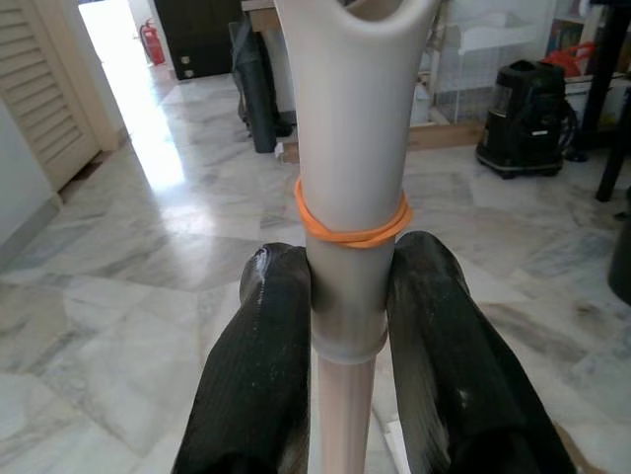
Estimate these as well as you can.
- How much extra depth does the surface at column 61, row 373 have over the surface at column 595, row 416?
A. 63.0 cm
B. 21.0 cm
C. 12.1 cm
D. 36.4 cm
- B
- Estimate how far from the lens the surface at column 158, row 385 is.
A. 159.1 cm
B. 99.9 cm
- B
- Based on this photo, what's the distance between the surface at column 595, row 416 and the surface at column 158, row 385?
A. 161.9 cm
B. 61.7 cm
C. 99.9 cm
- C
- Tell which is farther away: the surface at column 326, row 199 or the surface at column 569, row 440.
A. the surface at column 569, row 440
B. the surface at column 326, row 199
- A
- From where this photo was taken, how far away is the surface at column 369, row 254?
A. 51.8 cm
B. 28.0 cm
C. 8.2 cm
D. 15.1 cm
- C
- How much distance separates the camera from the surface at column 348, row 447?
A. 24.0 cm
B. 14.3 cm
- B
